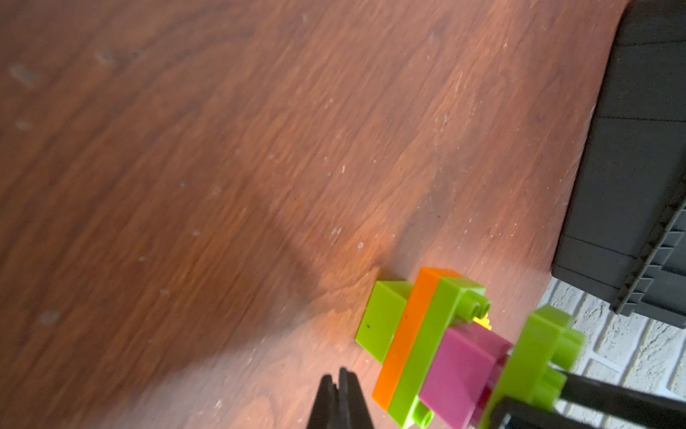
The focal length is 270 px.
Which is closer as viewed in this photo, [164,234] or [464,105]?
[164,234]

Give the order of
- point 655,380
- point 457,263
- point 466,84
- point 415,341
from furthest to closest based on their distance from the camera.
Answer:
point 655,380 → point 457,263 → point 466,84 → point 415,341

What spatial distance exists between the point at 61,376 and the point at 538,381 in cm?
13.5

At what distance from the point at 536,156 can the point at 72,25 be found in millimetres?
285

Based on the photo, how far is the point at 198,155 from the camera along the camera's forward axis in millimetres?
67

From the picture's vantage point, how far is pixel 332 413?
0.231 feet

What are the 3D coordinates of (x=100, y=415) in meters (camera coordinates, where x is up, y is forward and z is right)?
(-0.050, 0.068, -0.064)

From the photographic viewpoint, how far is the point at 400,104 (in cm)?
10.9

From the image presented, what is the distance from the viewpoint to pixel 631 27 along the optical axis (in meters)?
0.269

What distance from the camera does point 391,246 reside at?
133 mm

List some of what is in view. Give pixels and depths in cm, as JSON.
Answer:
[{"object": "top lime brick", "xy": [525, 356], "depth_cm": 9.0}]

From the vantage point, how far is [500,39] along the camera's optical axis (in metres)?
0.144

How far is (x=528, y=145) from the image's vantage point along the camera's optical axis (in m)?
0.218

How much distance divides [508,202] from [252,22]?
0.229m

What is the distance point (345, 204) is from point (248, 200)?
0.038 m

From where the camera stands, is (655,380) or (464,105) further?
(655,380)

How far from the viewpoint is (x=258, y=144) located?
0.076m

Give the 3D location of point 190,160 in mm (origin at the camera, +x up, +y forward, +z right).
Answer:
(12, 67, -37)
